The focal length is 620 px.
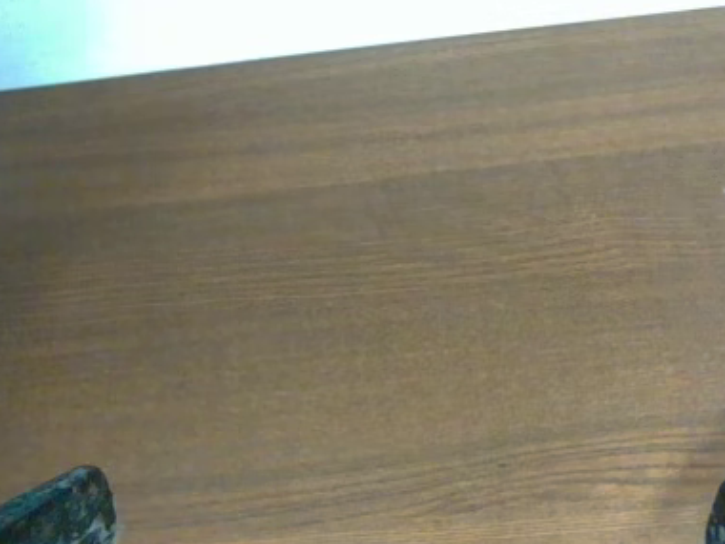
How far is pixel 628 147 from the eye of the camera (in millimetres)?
513

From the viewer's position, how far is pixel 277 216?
544 millimetres

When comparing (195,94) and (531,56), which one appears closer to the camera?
(531,56)

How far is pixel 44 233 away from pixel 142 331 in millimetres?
141

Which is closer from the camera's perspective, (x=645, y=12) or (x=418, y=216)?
(x=418, y=216)

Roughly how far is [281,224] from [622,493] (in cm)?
34.1

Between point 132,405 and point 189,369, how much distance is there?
51 mm

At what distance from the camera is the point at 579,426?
43.2 cm

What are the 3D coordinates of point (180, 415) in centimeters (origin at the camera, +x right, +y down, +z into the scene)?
(-13.8, 11.0, 48.8)

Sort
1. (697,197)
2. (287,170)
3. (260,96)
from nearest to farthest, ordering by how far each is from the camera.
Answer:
(697,197) → (287,170) → (260,96)

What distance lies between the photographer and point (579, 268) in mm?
478

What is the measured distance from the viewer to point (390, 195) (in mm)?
533

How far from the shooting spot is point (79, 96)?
24.96 inches

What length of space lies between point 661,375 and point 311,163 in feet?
1.11

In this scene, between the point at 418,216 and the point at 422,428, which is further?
the point at 418,216

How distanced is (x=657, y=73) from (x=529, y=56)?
116mm

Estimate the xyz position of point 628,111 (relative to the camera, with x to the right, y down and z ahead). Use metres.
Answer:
(0.234, -0.141, 0.526)

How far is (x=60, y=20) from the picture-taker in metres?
0.57

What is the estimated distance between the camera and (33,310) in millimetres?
547

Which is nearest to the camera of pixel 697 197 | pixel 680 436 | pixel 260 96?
pixel 680 436

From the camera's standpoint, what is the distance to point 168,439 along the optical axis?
481mm

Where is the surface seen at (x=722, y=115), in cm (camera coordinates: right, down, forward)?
(31.2, -13.6, 51.0)

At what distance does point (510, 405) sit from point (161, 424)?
266 mm
